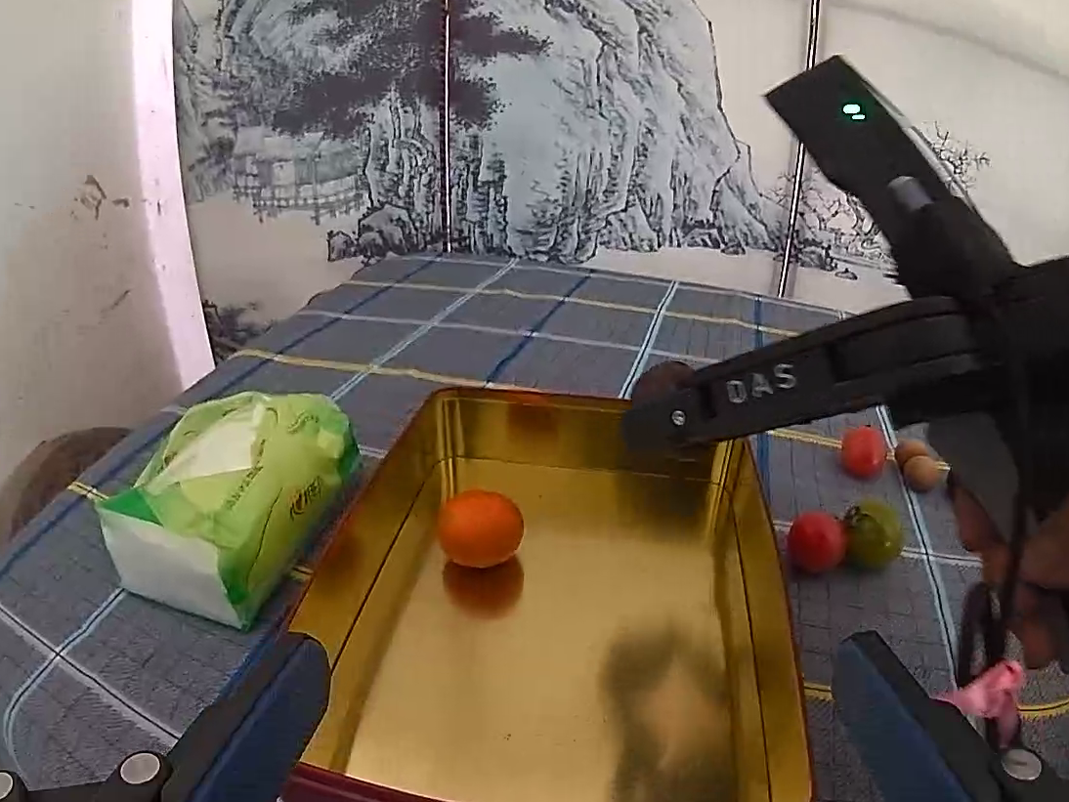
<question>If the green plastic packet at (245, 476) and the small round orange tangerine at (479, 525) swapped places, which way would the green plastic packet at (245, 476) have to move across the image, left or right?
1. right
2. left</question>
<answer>1.</answer>
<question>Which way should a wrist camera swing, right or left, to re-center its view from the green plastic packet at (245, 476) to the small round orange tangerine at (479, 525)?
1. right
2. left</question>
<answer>1.</answer>
